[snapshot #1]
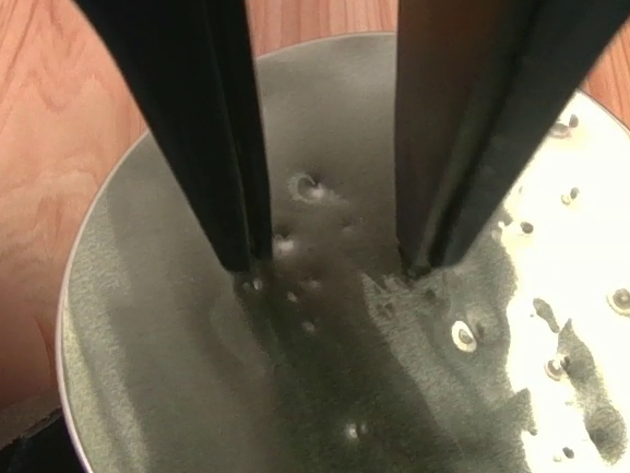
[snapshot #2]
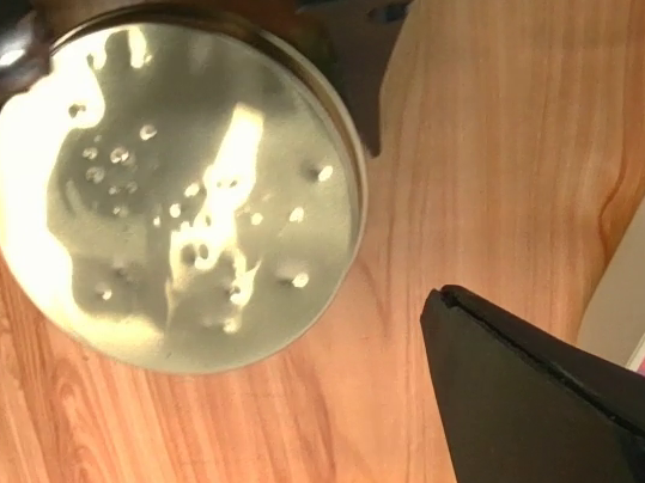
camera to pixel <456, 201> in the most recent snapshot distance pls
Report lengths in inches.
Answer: approx. 9.1 inches
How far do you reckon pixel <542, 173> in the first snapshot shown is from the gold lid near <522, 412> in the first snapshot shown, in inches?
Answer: approx. 1.2 inches
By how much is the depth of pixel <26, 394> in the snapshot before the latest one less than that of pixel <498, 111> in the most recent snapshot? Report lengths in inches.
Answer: 3.2 inches
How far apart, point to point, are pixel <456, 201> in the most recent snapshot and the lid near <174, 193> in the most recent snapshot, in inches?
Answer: approx. 3.9 inches
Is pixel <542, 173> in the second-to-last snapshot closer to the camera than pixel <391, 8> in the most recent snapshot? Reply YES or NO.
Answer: YES
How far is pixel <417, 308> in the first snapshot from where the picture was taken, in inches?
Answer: approx. 3.3 inches
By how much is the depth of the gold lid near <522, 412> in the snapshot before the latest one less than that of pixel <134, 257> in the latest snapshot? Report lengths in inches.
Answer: 3.4 inches
